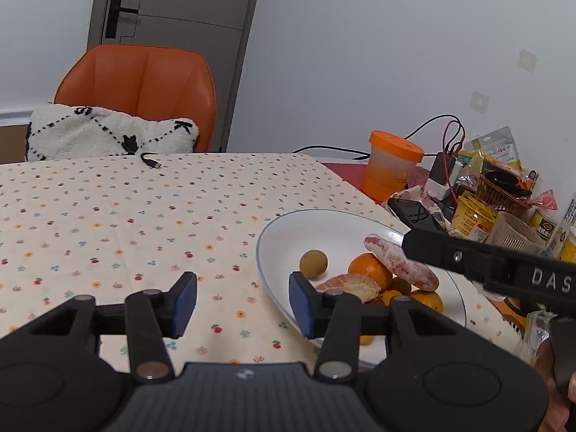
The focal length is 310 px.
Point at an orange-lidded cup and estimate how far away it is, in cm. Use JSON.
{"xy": [392, 166], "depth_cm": 47.8}
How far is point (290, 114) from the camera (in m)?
1.408
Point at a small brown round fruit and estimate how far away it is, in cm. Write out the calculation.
Pixel: (313, 263)
Endpoints: (305, 252), (321, 274)
Apparent size = √((321 − 305)² + (274 − 252)²) = 27 px
Real size ≈ 2.5 cm
Depth = focal length × real size ÷ apparent size = 310 × 2.5 ÷ 27 = 28.7 cm
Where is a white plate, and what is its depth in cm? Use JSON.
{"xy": [315, 225], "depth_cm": 32.7}
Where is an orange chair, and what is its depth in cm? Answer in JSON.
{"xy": [141, 92], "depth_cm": 85.1}
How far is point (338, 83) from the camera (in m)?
1.137
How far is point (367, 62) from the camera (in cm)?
99.8
